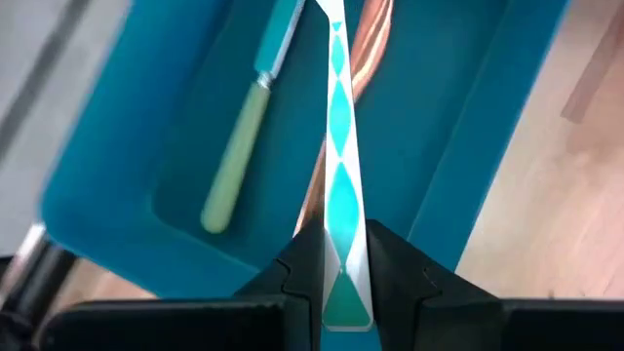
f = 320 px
If you measured from the camera, would the surface at [12, 233] or the surface at [423, 311] be closer? Use a full sentence.
Of the surface at [12, 233] and the surface at [423, 311], nearest the camera position is the surface at [423, 311].
Estimate the distance between the camera and the surface at [338, 254]. Answer in centimeters. Roughly is fine. Use a full sentence.
In camera coordinates, the surface at [338, 254] has a depth of 9 centimetres.
Give the depth of the surface at [558, 56] relative to the camera. Answer in centimeters. Roughly is fine. Use a full sentence.
The depth at the surface at [558, 56] is 19 centimetres.
In the actual world, the surface at [196, 234] is how far from the surface at [390, 21]? Answer in centimeters. Roughly is fine. Use a full sentence.
A string stretched from the surface at [196, 234] to the surface at [390, 21] would measure 18 centimetres.
Q: distance between the surface at [423, 311] and the surface at [12, 233]? Answer in centimeters. Roughly is fine. Use a full sentence.
From the surface at [423, 311] to the surface at [12, 233] it is 29 centimetres.
